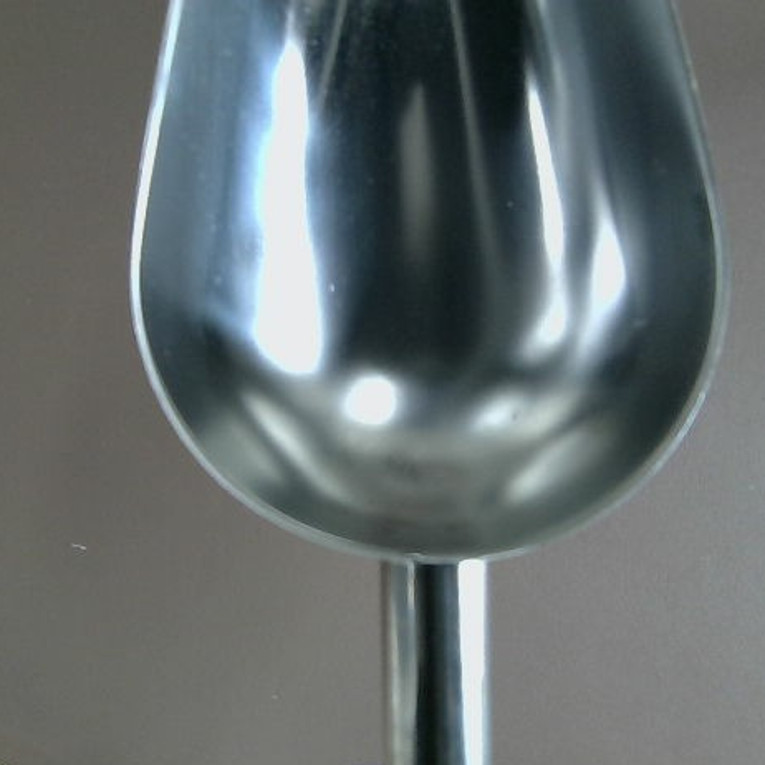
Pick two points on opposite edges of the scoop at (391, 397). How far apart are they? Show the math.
Real span: about 10.7 cm
Opposite edges: (158, 397), (701, 397)
Apparent span = 701 - 158 = 543 px
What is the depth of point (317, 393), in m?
0.134
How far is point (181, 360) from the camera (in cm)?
13.2
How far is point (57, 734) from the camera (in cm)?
30.8
